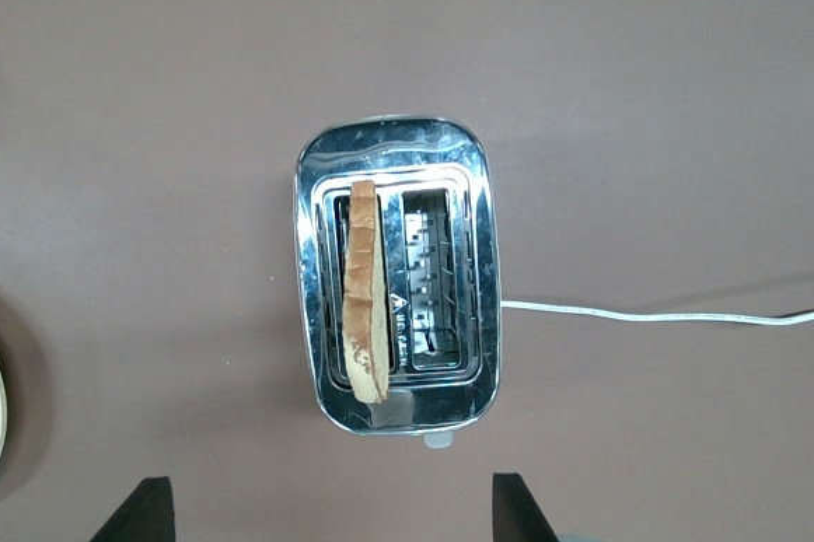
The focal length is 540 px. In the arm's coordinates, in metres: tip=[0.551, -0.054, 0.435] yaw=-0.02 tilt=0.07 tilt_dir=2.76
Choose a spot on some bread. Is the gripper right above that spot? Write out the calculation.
Bread: pixel (363, 314)
Where the gripper would land: (368, 358)
Offset right in the picture ~ -0.004 m
Offset up in the picture ~ 0.027 m
Picture right, in the arm's axes = (cos(yaw), sin(yaw)) = (cos(-0.02), sin(-0.02)) = (1.000, -0.020)
Picture up, in the arm's axes = (-sin(yaw), cos(yaw)) = (0.020, 1.000)
Move = offset right * picture right + offset up * picture up = -0.004 * (1.000, -0.020) + 0.027 * (0.020, 1.000) = (-0.003, 0.027) m
Goal = tip + move = (0.551, -0.054) + (-0.003, 0.027) = (0.548, -0.027) m
Distance to move = sqrt((-0.003)**2 + 0.027**2) = 0.027 m
Lined up (within 0.02 m)? 0.027 >= 0.02, so no
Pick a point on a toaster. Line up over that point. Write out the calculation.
Toaster: pixel (426, 163)
Where the gripper would land: (368, 358)
Offset right in the picture ~ 0.039 m
Offset up in the picture ~ 0.130 m
Picture right, in the arm's axes = (cos(yaw), sin(yaw)) = (cos(-0.02), sin(-0.02)) = (1.000, -0.020)
Picture up, in the arm's axes = (-sin(yaw), cos(yaw)) = (0.020, 1.000)
Move = offset right * picture right + offset up * picture up = 0.039 * (1.000, -0.020) + 0.130 * (0.020, 1.000) = (0.042, 0.129) m
Goal = tip + move = (0.551, -0.054) + (0.042, 0.129) = (0.593, 0.075) m
Distance to move = sqrt(0.042**2 + 0.129**2) = 0.136 m
Lined up to begin with (within 0.02 m)? 0.136 >= 0.02, so no
